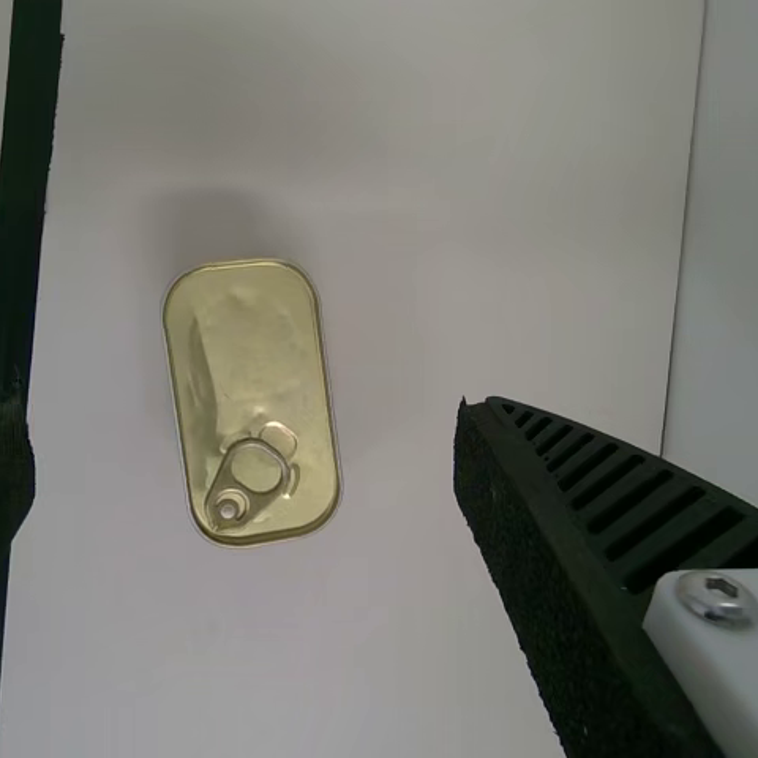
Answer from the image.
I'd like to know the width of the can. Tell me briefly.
Around 5 cm across.

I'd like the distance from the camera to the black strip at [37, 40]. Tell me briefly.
Depth: 25 cm.

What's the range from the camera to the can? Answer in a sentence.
It's about 22 cm away.

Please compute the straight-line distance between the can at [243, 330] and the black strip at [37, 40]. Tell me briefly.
About 15 cm.

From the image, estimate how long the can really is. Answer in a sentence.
It's about 10 cm long.

